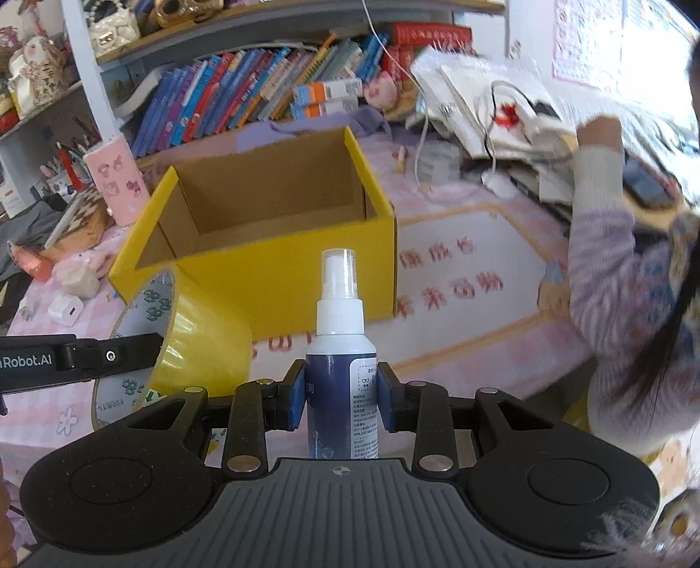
[request] Give the depth of pixel (x=102, y=251) relative to the camera.
[reply] 41.2 cm
[request] Can you tell me whether pixel (x=456, y=330) or pixel (x=328, y=213) is closer to the camera?
[reply] pixel (x=456, y=330)
[request] small spray bottle visible? Return a boolean.
[reply] true
